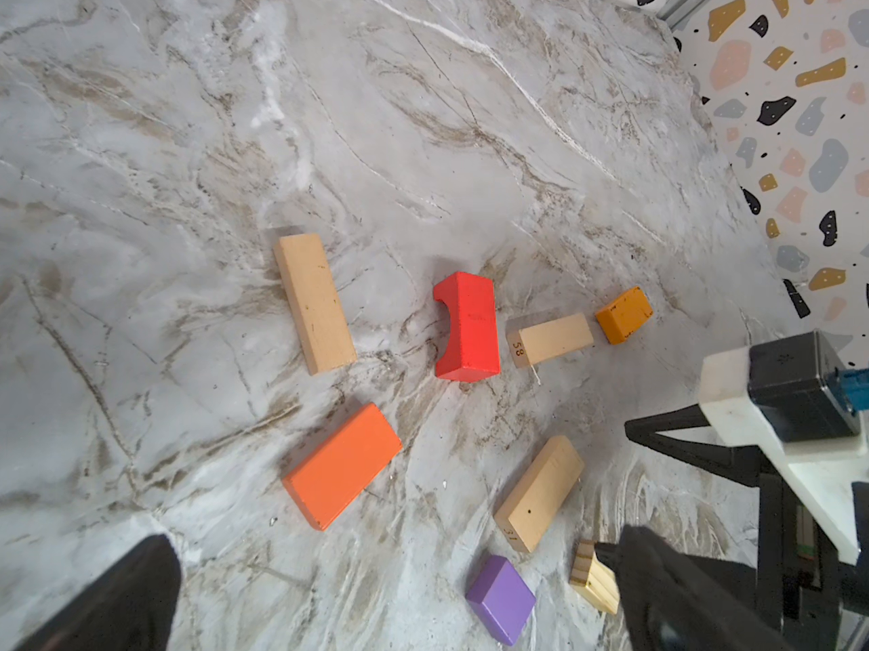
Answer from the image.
Input: When handing tools across in bottom-to-top image order, which of the red block @ [469, 362] or the orange block @ [329, 478] passes over last?
Output: The red block
Input: If a person looks straight into the lens, is the purple cube @ [500, 597] on their right side relative to the orange block @ [329, 478]?
Output: No
Input: If y coordinates were measured upward from the bottom edge of the photo, which of the orange block @ [329, 478] or the red block @ [469, 362] would have the smaller y?
Output: The orange block
Input: Someone behind the camera has a finger on the purple cube @ [500, 597]. Should I tell them to slide it left or right to reach the orange block @ [329, 478]?
Output: Left
